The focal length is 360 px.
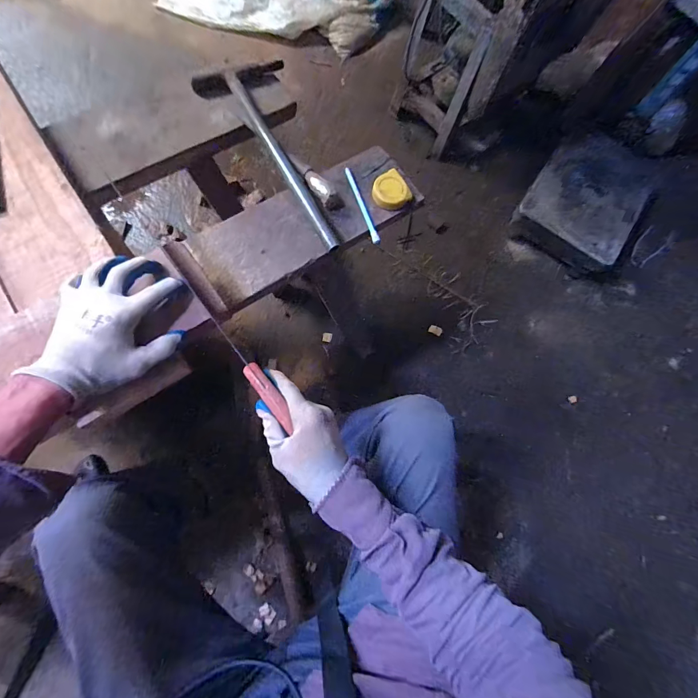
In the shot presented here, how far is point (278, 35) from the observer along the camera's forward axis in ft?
4.114

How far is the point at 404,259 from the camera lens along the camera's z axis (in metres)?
1.068

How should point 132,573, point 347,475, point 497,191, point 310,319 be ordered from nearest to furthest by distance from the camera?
point 347,475
point 132,573
point 310,319
point 497,191

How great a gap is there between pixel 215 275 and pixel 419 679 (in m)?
0.566

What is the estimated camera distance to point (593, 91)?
1.182m

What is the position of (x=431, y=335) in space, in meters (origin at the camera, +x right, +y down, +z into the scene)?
(0.250, -0.040, 1.078)

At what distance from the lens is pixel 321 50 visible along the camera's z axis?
1.291m

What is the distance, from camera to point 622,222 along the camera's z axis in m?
1.067

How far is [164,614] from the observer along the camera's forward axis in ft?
1.448

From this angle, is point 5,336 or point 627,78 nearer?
point 5,336

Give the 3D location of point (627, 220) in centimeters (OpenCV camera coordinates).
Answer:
(83.7, -38.5, 106.5)

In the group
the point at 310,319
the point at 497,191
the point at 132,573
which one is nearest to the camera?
the point at 132,573

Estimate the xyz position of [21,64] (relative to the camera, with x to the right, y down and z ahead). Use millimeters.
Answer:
(-1081, -940, 1191)

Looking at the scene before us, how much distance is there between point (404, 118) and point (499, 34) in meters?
0.403

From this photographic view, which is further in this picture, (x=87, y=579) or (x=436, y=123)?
(x=436, y=123)

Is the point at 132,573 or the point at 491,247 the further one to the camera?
the point at 491,247

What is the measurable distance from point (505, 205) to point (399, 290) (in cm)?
44.2

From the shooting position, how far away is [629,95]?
1095mm

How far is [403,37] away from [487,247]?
78.6 cm

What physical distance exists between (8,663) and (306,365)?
2.962 ft

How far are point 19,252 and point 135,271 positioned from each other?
20.0 cm

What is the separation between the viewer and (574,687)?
295 mm

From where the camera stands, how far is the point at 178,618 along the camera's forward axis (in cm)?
44.8
